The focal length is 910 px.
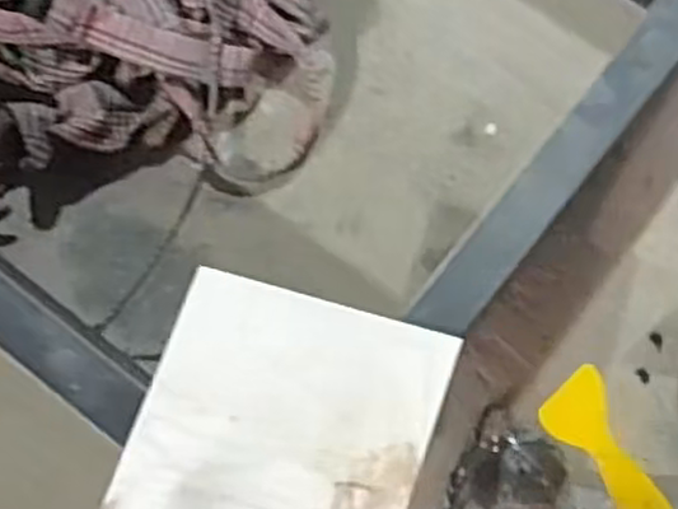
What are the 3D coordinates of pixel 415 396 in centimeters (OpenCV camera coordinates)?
(3.8, 7.1, 45.1)

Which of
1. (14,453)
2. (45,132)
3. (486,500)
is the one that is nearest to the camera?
(486,500)

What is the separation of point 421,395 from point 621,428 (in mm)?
215

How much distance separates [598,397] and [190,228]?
0.337 meters

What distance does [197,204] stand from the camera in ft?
2.276

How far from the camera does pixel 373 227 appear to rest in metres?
0.670

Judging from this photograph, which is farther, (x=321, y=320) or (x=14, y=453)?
(x=14, y=453)

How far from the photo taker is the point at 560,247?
651mm

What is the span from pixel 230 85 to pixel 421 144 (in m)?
0.145

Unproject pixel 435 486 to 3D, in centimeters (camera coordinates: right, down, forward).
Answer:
(6.6, 15.8, 60.9)

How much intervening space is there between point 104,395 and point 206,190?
24.5 cm

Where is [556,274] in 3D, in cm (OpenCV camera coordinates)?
(15.8, 1.4, 64.3)

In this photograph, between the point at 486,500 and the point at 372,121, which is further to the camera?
the point at 372,121

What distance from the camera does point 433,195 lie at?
676 millimetres

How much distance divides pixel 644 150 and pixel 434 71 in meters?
0.174

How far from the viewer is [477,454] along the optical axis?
0.598 m

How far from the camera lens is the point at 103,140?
67.7 cm

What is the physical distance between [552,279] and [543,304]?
0.067ft

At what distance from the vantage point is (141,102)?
70.1 cm

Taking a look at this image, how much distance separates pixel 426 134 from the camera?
0.695 m

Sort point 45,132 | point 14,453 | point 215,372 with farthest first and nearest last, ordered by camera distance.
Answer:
point 14,453, point 45,132, point 215,372

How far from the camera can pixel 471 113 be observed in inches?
27.37
